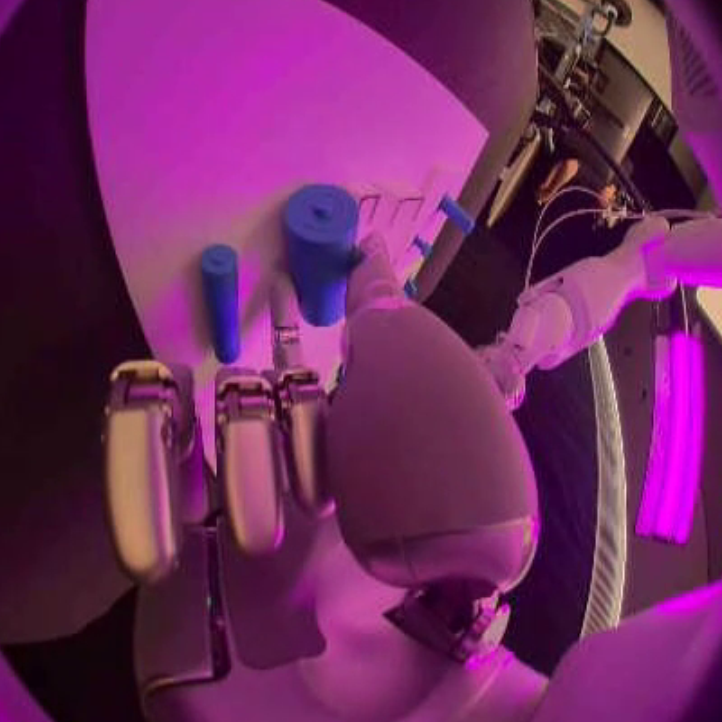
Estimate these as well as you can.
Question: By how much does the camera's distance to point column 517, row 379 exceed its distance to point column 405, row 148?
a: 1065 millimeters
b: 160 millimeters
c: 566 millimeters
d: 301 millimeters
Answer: b

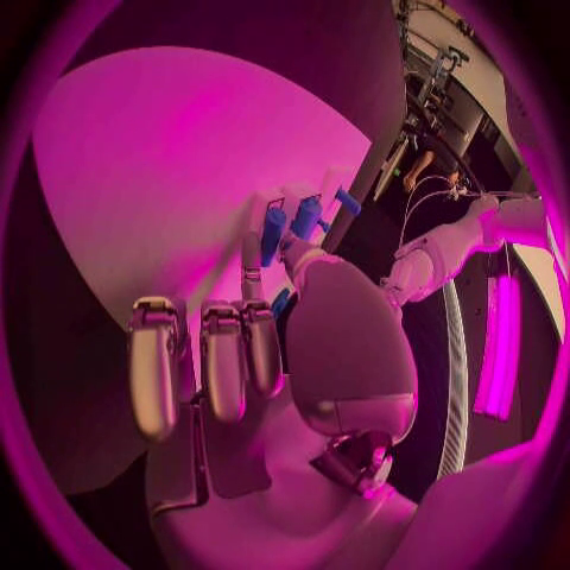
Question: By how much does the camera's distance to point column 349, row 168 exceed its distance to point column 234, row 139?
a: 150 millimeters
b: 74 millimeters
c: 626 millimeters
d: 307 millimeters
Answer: a

